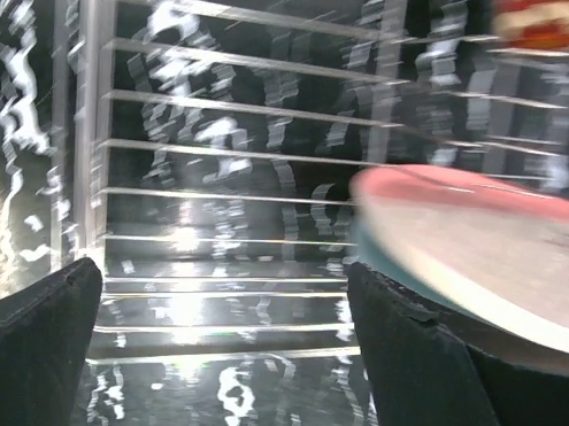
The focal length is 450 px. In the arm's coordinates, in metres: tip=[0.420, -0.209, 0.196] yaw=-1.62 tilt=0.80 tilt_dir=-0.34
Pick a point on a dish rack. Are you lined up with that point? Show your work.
Dish rack: at (430, 92)
Spot straight below the gripper: (157, 213)
Gap right in the image ≈ 0.220 m
Gap up in the image ≈ 0.095 m
Image right, in the arm's axes = (cos(yaw), sin(yaw)) = (cos(-1.62), sin(-1.62)) = (-0.049, -0.999)
Image up, in the arm's axes = (-sin(yaw), cos(yaw)) = (0.999, -0.049)
Move = gap right * image right + gap up * image up = 0.220 * (-0.049, -0.999) + 0.095 * (0.999, -0.049) = (0.084, -0.224) m
New position = tip + move = (0.420, -0.209) + (0.084, -0.224) = (0.504, -0.433) m
Length of the move = sqrt(0.084^2 + (-0.224)^2) = 0.239 m
Lined up (within 0.02 m)? 0.239 >= 0.02, so no
